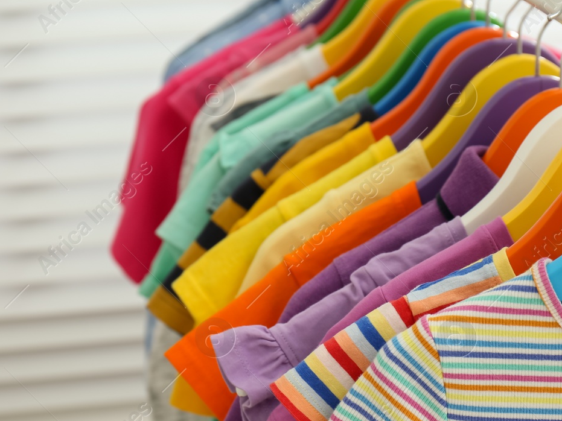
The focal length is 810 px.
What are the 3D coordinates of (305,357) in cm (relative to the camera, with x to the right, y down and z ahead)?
(2, 12, 65)

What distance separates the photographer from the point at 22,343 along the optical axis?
7.43 ft

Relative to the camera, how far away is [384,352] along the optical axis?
23.2 inches

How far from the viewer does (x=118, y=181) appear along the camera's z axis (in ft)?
7.12

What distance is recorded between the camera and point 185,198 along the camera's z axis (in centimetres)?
109

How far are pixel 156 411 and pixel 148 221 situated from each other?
1.04 feet

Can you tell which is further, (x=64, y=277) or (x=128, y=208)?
(x=64, y=277)

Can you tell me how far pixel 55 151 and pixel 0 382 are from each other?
680 mm

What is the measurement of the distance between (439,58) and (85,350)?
5.51ft

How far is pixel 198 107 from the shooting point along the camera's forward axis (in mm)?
1295

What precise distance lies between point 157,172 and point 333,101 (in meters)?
0.40

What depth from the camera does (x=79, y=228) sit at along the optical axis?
7.20 ft

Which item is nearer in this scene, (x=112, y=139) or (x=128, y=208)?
(x=128, y=208)

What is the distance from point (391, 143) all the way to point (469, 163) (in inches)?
6.3

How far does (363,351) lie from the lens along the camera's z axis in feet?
2.03

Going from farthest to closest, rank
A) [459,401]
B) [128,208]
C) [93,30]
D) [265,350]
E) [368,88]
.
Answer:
1. [93,30]
2. [128,208]
3. [368,88]
4. [265,350]
5. [459,401]

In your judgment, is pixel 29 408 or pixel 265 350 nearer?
pixel 265 350

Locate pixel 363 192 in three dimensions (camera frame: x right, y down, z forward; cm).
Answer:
(9, -2, 83)

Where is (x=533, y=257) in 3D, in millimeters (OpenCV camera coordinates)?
(200, 37, 625)

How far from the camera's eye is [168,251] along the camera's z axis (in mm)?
1112

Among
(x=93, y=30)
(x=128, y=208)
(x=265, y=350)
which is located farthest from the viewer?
(x=93, y=30)

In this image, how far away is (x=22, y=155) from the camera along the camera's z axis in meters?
2.16

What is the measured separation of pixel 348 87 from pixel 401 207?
321 mm
